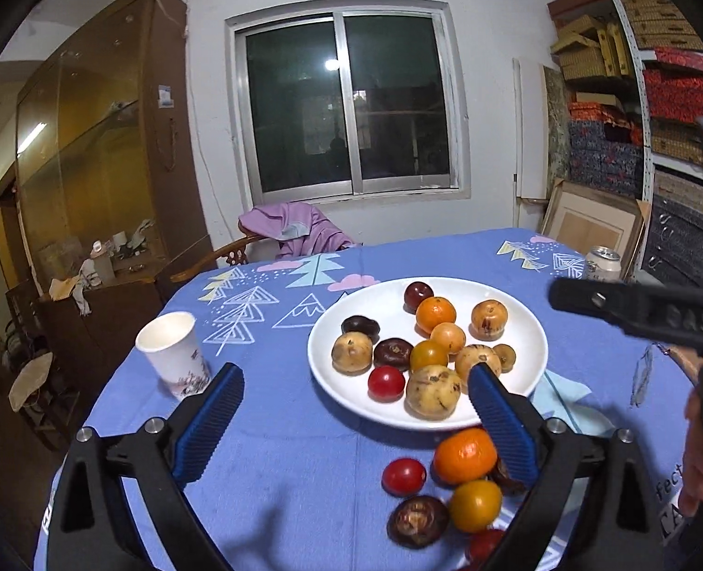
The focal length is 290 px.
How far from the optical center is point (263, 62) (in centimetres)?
113.7

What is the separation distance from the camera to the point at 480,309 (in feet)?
0.993

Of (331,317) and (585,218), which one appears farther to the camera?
(585,218)

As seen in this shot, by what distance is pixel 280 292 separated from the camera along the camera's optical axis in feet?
1.589

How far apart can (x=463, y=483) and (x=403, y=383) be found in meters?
0.108

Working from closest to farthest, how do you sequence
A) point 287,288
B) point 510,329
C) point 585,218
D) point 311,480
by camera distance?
point 311,480 < point 510,329 < point 287,288 < point 585,218

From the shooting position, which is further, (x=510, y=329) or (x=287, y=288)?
(x=287, y=288)

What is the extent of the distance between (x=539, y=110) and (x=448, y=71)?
54.5 cm

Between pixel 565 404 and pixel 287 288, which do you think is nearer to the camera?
pixel 565 404

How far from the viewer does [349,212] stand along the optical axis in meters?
1.400

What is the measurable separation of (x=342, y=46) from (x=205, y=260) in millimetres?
1257

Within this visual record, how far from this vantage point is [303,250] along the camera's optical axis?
43.61 inches

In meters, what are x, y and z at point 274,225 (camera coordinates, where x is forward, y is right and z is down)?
(1.110, -0.311, -0.243)

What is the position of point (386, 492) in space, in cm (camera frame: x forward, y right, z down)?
(17.1, 2.6, 15.4)

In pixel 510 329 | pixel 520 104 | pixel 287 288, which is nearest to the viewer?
pixel 510 329

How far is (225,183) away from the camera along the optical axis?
127.0 centimetres

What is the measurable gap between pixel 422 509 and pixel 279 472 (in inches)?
4.65

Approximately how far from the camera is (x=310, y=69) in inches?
46.20

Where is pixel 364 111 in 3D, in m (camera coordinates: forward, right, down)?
(1.276, 0.066, -0.899)

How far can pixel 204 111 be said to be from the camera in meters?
1.088

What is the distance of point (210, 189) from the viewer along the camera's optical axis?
126.9 centimetres

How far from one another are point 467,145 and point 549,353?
1325 millimetres

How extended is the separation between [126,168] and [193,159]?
38.7 centimetres
